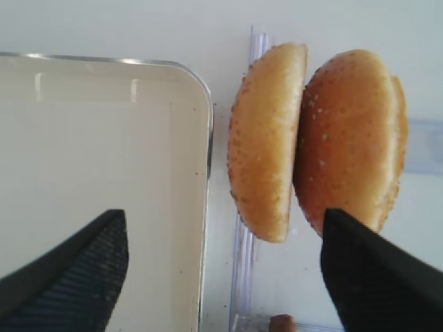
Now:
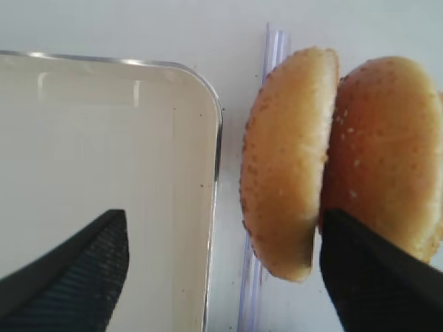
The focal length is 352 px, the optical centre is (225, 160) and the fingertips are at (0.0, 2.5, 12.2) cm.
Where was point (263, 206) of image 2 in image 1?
[245, 171]
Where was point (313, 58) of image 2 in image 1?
[286, 49]
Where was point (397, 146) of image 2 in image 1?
[356, 120]
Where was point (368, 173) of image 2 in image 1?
[333, 144]
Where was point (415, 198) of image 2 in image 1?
[370, 161]
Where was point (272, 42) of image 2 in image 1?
[257, 44]
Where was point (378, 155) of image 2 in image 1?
[341, 128]
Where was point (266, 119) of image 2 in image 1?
[247, 100]
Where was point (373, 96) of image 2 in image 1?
[337, 81]
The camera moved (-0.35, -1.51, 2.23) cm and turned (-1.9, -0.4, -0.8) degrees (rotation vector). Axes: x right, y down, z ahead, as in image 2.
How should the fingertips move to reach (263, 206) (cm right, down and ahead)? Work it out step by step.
Same point in image 1: (245, 171)
Lens distortion: small
Without the rotation = (245, 171) rotated by (1.9, 0.4, 0.8) degrees = (247, 160)
Disparity in y = 160 - 206 = -46 px
Pixels from centre = 160 - 160 = 0 px
Depth = (focal length × move down - pixels from centre × move ahead) / disparity = (352 × (-1.51) - 0 × 2.23) / (-46) = (-531.52 - 0) / (-46) = -531.52 / (-46) = 11.6 cm
Right of the camera = (x - centre x) × depth / focal length = (263 - 225) × 11.6 / 352 = 1.3 cm
Down from the camera = (y - centre y) × depth / focal length = (206 - 160) × 11.6 / 352 = 1.5 cm
Offset = (right, down, depth) - fingertips = (1.3, 1.5, 11.6) - (0.0, 2.5, 12.2) = (1.3, -1.0, -0.6) cm
Between the fingers? maybe
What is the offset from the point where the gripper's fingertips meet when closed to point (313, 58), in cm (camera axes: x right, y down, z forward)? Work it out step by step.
Same point in image 1: (286, 49)
Lens distortion: small
Without the rotation = (286, 49) rotated by (1.9, 0.4, 0.8) degrees = (291, 37)
Disparity in x = 291 - 313 = -22 px
Pixels from centre = 291 - 225 = 66 px
Depth = (focal length × move right - pixels from centre × move ahead) / disparity = (352 × (-0.35) - 66 × 2.23) / (-22) = (-123.2 - 147.18) / (-22) = -270.38 / (-22) = 12.3 cm
Right of the camera = (x - centre x) × depth / focal length = (313 - 225) × 12.3 / 352 = 3.1 cm
Down from the camera = (y - centre y) × depth / focal length = (58 - 160) × 12.3 / 352 = -3.6 cm
Offset = (right, down, depth) - fingertips = (3.1, -3.6, 12.3) - (0.0, 2.5, 12.2) = (3.1, -6.1, 0.1) cm
Between the fingers? no
